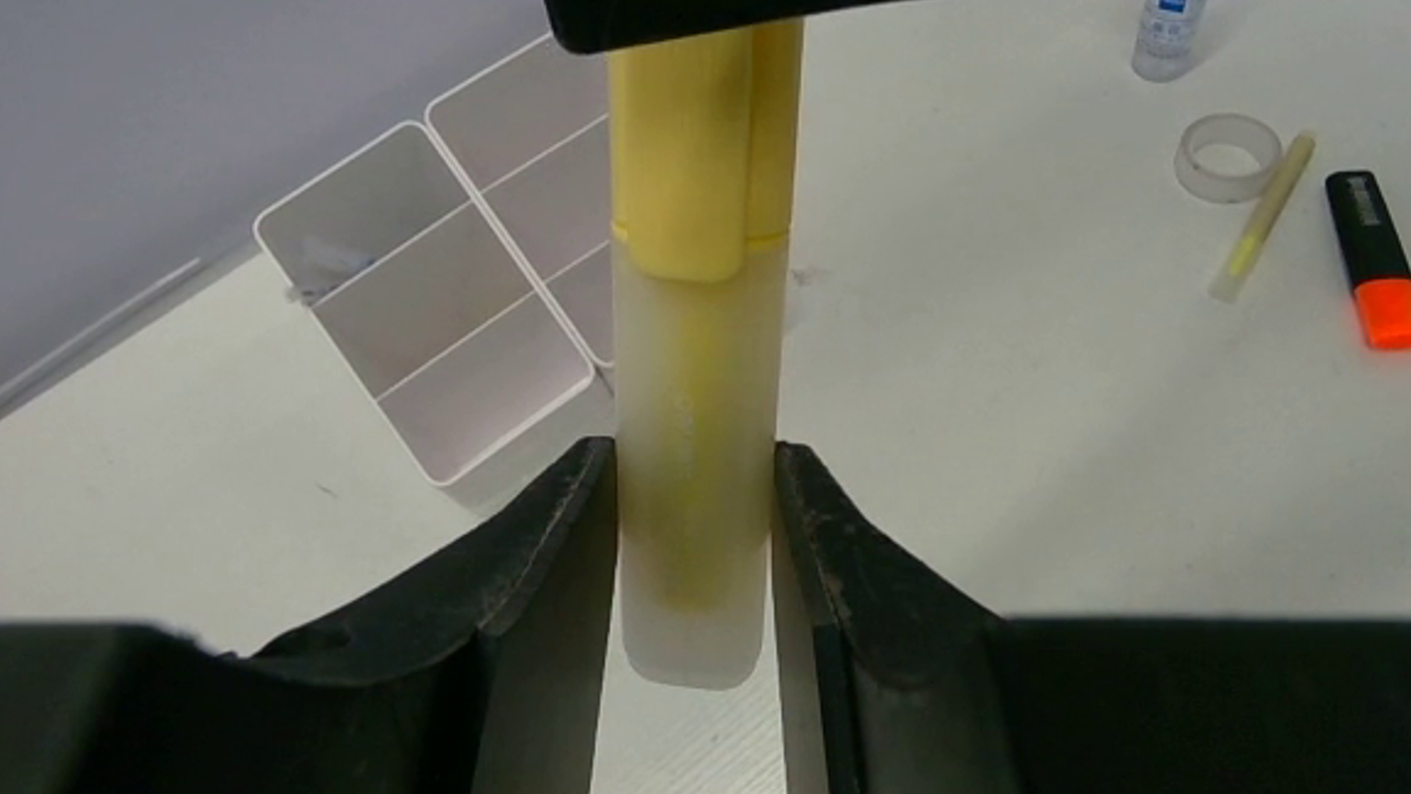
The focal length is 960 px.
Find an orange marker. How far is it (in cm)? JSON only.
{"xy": [1382, 278], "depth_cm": 47.2}
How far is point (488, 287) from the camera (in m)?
0.516
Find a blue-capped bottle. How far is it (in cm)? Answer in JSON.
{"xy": [1174, 1], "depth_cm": 52.0}
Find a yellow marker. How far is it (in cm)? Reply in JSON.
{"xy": [706, 104], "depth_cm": 10.6}
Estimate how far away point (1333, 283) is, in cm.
49.0
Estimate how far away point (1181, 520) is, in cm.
44.7
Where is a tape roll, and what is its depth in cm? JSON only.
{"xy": [1235, 131], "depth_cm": 54.3}
